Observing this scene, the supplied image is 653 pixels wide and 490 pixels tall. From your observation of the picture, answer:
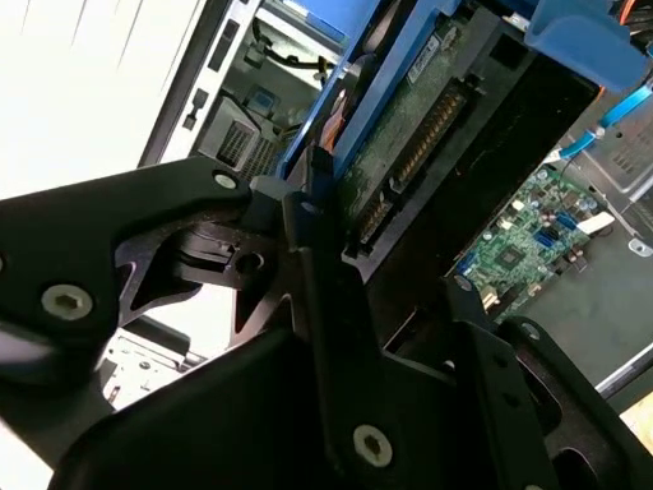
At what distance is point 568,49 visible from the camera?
9.4 centimetres

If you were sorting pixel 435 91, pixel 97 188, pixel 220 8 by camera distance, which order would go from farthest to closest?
1. pixel 220 8
2. pixel 435 91
3. pixel 97 188

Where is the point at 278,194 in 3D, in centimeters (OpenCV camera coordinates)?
(-1.2, -1.3, 12.7)

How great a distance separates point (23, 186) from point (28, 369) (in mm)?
508

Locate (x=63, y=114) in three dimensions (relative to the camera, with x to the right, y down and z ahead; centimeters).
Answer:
(-23.8, -11.8, 45.3)

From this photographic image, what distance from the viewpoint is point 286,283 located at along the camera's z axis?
0.321 feet

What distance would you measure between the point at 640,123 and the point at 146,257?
1.107 ft

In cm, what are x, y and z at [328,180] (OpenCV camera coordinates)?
(0.1, -1.8, 14.4)

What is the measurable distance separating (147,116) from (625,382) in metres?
0.434

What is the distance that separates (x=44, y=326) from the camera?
0.066 m

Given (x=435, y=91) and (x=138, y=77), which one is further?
(x=138, y=77)

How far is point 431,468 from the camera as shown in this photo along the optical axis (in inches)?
3.06

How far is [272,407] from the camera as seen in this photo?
7.3 cm

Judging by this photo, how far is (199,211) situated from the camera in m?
0.099

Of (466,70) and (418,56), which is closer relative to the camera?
(466,70)

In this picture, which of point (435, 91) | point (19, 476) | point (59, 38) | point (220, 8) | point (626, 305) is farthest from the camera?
point (59, 38)

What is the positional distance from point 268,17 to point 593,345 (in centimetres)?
34.6

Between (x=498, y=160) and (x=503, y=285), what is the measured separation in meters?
0.408

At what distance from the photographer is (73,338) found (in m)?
0.066

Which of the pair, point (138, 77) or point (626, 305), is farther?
point (138, 77)

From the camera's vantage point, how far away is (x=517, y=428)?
8.3 cm

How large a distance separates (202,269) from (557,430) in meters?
0.084

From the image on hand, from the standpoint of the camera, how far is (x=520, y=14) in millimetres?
106
